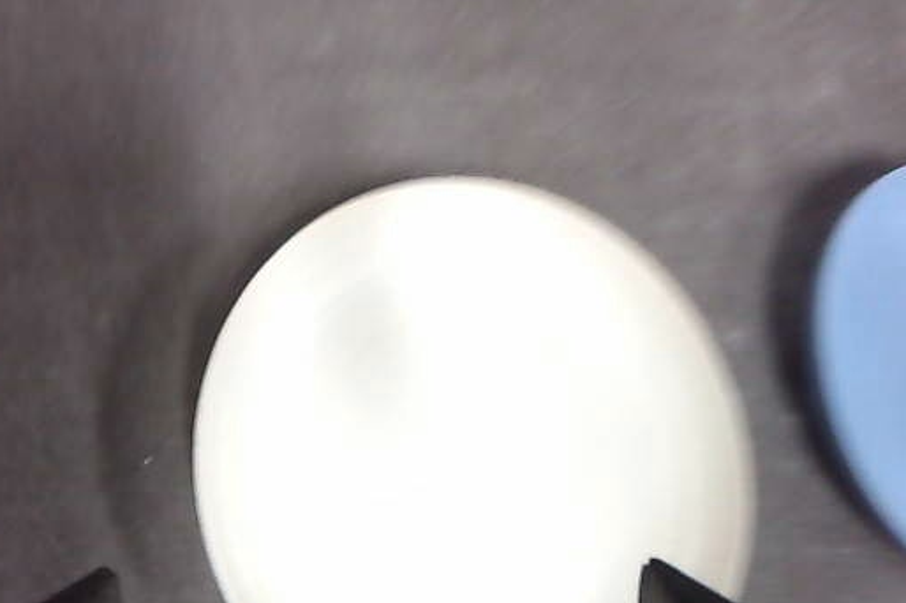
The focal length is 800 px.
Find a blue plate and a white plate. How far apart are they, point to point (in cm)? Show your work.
Blue plate: at (873, 304), depth ≈ 36.6 cm
White plate: at (469, 409), depth ≈ 30.2 cm
Offset across the image ≈ 19.6 cm
Depth offset = 36.6 − 30.2 = 6.4 cm
Straight-line distance = √(offset across the image² + depth offset²) = √(19.6² + 6.4²) = 20.6 cm
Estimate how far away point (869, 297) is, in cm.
36.5
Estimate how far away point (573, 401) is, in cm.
31.4
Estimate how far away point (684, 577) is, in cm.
11.3
